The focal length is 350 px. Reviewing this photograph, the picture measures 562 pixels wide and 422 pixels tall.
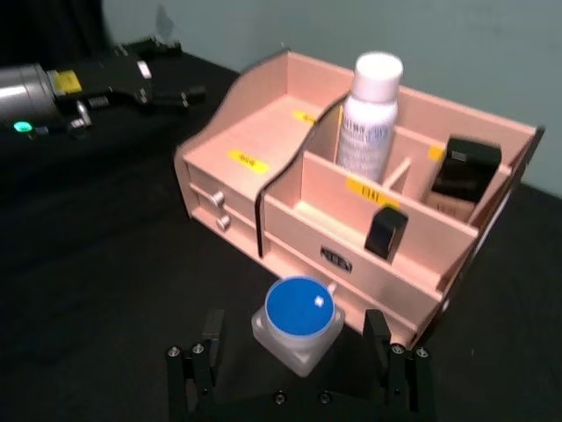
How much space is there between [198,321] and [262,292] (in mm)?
64

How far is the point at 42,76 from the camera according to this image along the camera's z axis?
331mm

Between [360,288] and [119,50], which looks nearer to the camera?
[360,288]

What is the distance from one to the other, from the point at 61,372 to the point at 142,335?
0.068 metres

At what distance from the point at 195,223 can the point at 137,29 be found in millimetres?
683

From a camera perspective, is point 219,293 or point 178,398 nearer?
point 178,398

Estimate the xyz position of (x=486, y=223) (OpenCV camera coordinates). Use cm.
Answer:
(14.9, 0.9, 24.6)

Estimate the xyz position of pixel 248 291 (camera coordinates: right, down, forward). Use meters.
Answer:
(-0.030, 0.078, 0.337)

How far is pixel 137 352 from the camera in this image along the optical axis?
0.296m

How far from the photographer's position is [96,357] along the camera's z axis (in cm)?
29.4

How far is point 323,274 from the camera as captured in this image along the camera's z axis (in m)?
0.312

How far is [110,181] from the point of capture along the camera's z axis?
0.455 m

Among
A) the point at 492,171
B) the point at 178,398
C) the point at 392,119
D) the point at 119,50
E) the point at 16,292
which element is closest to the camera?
the point at 178,398

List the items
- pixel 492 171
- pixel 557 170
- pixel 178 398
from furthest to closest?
pixel 557 170, pixel 492 171, pixel 178 398

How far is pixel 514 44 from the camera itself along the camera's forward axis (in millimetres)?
385

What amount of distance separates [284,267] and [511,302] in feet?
0.716

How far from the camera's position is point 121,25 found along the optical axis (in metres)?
0.870

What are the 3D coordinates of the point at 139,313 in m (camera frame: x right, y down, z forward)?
(-0.131, 0.096, 0.322)

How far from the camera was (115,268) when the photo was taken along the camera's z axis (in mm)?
357

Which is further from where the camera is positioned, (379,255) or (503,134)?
(503,134)

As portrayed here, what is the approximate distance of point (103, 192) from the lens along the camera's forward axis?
43.8 cm

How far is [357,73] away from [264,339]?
220 millimetres

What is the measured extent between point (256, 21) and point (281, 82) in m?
0.247
